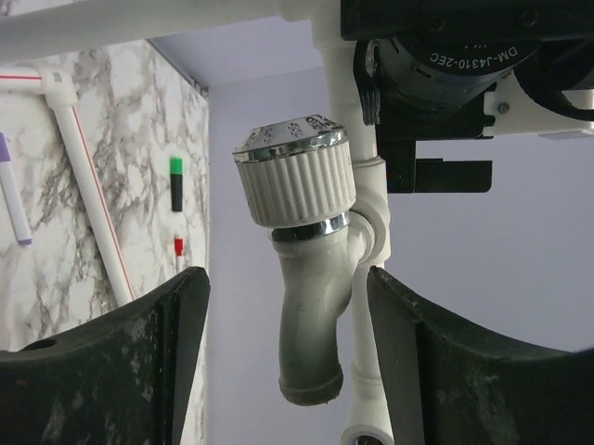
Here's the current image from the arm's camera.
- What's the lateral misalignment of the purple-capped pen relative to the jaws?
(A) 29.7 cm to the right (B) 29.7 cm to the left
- B
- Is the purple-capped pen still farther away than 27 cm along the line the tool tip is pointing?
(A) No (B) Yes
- A
